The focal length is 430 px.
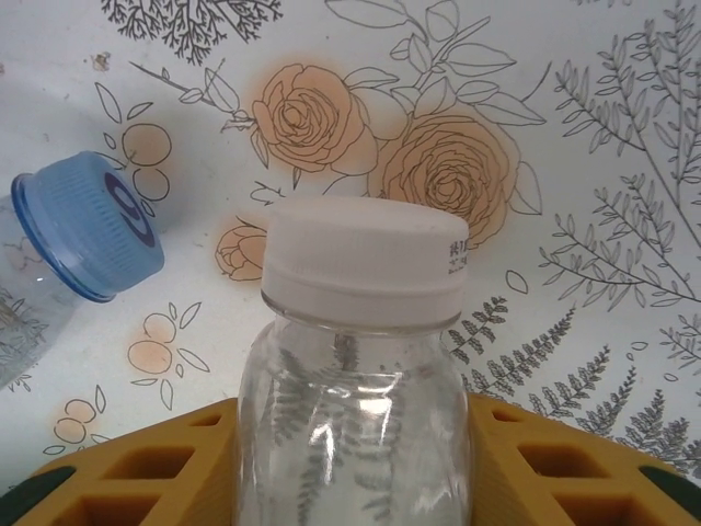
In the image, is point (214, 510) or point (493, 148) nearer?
point (214, 510)

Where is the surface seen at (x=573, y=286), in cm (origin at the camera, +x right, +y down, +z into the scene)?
(6.6, 0.7, 12.8)

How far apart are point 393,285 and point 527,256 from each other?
68mm

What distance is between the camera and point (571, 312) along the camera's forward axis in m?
0.130

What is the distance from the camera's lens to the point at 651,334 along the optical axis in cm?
13.3

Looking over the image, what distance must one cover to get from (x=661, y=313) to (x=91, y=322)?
0.170 metres

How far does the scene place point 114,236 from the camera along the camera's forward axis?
88mm

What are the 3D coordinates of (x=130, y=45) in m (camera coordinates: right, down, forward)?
(-0.055, -0.054, 0.106)

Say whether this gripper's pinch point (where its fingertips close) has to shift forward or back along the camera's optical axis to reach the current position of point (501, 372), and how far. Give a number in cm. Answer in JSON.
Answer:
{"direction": "forward", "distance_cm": 4.0}

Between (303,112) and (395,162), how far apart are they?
1.08 inches

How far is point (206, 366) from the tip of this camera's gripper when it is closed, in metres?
0.057

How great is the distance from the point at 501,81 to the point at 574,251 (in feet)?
0.172

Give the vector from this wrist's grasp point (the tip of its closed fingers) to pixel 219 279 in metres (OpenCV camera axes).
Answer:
(-0.038, -0.029, 0.029)

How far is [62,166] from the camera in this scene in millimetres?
88

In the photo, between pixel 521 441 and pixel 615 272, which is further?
pixel 615 272

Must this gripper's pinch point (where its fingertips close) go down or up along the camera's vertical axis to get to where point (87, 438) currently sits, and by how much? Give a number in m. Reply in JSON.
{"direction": "down", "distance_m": 0.021}

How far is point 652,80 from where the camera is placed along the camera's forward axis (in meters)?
0.113

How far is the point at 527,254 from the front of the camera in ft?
0.408

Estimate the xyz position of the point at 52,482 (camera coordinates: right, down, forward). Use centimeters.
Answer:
(-4.2, 3.1, 6.0)

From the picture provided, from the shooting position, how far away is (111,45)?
0.106m

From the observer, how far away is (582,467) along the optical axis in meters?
0.070

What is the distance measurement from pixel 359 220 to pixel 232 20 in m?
0.069

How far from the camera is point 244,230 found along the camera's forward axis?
11.9 centimetres

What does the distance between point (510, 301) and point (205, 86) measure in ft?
0.339
